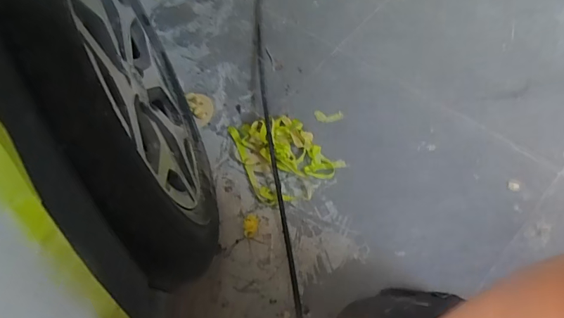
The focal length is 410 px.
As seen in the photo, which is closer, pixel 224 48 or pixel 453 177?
pixel 453 177

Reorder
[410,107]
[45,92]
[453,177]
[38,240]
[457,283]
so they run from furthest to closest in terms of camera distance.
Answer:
[410,107]
[453,177]
[457,283]
[45,92]
[38,240]

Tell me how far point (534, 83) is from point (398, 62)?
302 millimetres

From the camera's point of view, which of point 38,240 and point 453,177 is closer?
point 38,240

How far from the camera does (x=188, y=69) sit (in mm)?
1161

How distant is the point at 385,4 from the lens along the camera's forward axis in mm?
1093

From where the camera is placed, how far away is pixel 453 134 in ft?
3.00

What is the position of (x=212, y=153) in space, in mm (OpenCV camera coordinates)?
(-168, -14, 981)

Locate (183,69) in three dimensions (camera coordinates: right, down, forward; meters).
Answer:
(-0.279, -0.255, 1.158)

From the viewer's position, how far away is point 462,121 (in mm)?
923

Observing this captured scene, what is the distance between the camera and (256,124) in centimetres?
96.7

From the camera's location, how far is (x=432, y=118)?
0.95 meters

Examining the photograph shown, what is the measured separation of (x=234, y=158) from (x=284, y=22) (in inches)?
18.86

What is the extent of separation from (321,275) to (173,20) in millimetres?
973

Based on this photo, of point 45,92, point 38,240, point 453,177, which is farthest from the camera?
point 453,177

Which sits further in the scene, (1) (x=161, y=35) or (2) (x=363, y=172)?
(1) (x=161, y=35)

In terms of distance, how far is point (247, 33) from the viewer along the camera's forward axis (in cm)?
121.1

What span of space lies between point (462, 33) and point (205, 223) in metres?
0.80

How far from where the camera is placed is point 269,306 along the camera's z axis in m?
0.79

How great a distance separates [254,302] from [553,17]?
0.95 metres

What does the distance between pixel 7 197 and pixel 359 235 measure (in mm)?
698

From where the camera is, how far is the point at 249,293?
0.81 m

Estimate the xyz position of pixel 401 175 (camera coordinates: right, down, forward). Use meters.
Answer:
(0.260, 0.036, 0.883)
